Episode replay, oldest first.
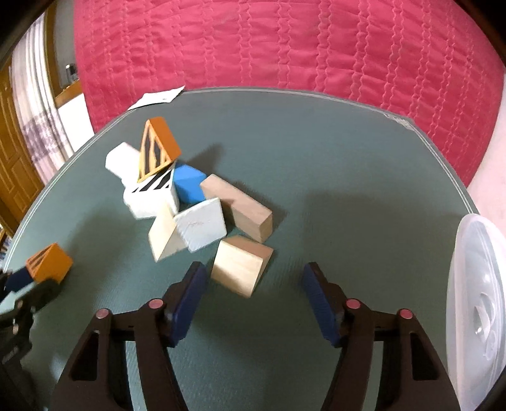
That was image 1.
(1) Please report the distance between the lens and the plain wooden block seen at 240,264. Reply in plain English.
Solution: The estimated depth of the plain wooden block seen at 240,264 from the camera is 11.7 centimeters.
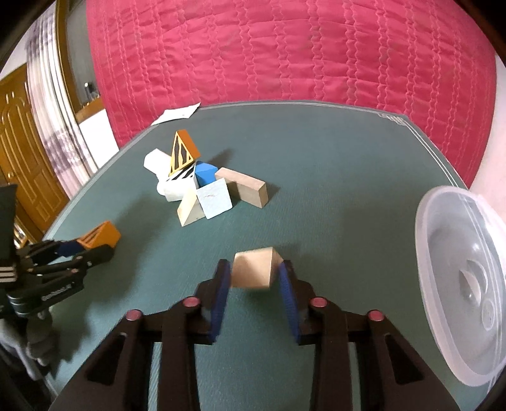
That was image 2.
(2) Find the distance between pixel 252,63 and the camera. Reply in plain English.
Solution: From the look of it, pixel 252,63 is 44.7 centimeters from the camera.
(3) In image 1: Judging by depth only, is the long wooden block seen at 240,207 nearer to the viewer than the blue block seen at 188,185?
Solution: yes
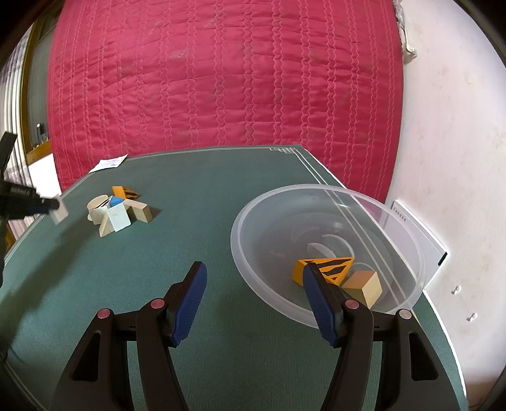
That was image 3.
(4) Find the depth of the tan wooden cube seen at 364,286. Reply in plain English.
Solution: The tan wooden cube seen at 364,286 lies at roughly 15.2 centimeters from the camera.
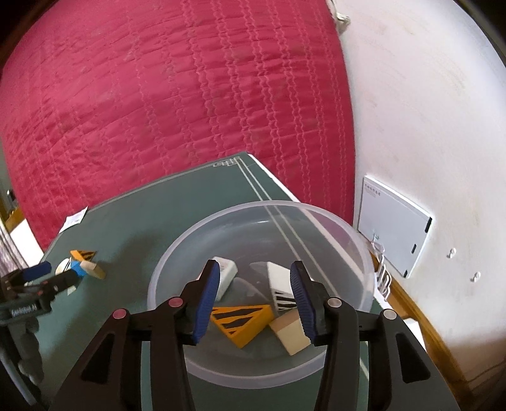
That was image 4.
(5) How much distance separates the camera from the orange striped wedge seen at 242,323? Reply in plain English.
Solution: Seen from the camera, the orange striped wedge seen at 242,323 lies at a depth of 13.8 centimeters.
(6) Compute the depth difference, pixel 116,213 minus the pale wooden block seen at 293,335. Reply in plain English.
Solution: The front-to-back separation from the pale wooden block seen at 293,335 back to pixel 116,213 is 31.4 centimeters.
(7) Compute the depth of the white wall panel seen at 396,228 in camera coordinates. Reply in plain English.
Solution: The photo places the white wall panel seen at 396,228 at a depth of 66.6 centimeters.
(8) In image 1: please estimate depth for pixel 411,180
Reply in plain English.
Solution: The z-distance from the camera to pixel 411,180 is 19.3 centimeters.
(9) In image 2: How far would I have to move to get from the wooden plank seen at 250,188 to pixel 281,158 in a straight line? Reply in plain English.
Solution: The straight-line distance between the wooden plank seen at 250,188 and pixel 281,158 is 10.0 centimeters.
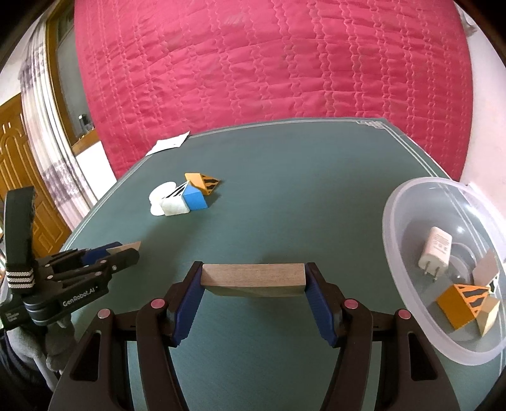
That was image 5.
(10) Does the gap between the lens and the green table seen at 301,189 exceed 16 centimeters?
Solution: yes
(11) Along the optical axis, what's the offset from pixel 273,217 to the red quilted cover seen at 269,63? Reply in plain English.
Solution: The red quilted cover seen at 269,63 sits deeper in the scene than pixel 273,217, by 22.4 centimeters.
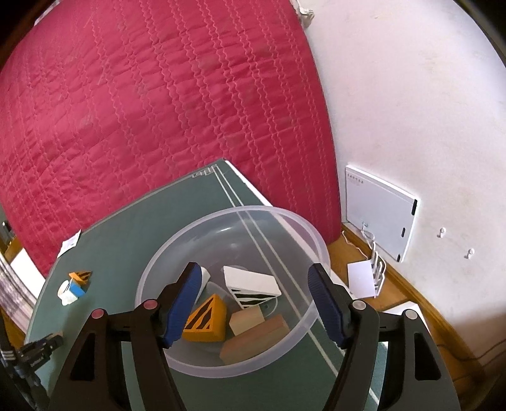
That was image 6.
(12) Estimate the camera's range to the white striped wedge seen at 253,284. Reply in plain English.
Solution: In camera coordinates, the white striped wedge seen at 253,284 has a depth of 18.2 centimeters.
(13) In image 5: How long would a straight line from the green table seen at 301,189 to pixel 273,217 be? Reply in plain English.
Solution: Going straight from the green table seen at 301,189 to pixel 273,217 covers 6.3 centimeters.
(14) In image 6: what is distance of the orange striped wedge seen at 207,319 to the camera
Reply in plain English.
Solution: The distance between the lens and the orange striped wedge seen at 207,319 is 15.6 centimeters.
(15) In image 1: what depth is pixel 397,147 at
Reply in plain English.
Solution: Pixel 397,147 appears at a camera distance of 24.7 centimeters.
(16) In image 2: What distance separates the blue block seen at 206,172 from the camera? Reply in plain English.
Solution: The z-distance from the camera to the blue block seen at 206,172 is 21.8 centimeters.
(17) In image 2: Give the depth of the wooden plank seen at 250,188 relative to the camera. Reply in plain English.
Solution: The distance between the lens and the wooden plank seen at 250,188 is 19.4 centimeters.
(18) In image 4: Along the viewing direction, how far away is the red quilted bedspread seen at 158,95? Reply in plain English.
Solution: The z-distance from the camera to the red quilted bedspread seen at 158,95 is 49.6 centimeters.
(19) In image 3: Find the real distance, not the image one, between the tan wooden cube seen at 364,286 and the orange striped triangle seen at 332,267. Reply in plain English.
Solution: The orange striped triangle seen at 332,267 lies at a distance from the tan wooden cube seen at 364,286 of about 3.8 centimeters.
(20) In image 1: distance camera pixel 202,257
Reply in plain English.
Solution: Pixel 202,257 sits 13.6 centimeters from the camera.
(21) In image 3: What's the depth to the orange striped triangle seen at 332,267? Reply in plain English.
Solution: The range from the camera to the orange striped triangle seen at 332,267 is 16.3 centimeters.
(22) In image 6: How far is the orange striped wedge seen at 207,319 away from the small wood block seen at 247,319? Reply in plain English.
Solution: The estimated distance from the small wood block seen at 247,319 to the orange striped wedge seen at 207,319 is 3.6 centimeters.
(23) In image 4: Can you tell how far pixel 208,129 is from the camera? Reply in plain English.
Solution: The distance from the camera to pixel 208,129 is 60.3 centimeters.
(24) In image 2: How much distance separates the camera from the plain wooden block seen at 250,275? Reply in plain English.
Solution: The distance from the camera to the plain wooden block seen at 250,275 is 12.1 centimeters.
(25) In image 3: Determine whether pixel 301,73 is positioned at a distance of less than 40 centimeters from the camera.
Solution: no
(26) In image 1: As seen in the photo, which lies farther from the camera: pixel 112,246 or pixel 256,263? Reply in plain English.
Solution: Of pixel 112,246 and pixel 256,263, the camera is farther from pixel 112,246.
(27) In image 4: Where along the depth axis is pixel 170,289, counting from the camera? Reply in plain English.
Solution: Pixel 170,289 has a depth from the camera of 19.2 centimeters.
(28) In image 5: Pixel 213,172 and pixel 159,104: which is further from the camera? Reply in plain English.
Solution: Of pixel 213,172 and pixel 159,104, the more remote from the camera is pixel 159,104.
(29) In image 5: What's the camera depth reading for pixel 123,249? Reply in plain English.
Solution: From the look of it, pixel 123,249 is 18.9 centimeters from the camera.
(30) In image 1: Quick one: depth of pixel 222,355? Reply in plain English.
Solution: The estimated depth of pixel 222,355 from the camera is 9.3 centimeters.
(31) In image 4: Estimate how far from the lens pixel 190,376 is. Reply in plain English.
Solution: The estimated depth of pixel 190,376 from the camera is 12.3 centimeters.
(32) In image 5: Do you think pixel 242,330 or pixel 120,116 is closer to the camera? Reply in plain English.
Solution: Of pixel 242,330 and pixel 120,116, the shallower in depth is pixel 242,330.
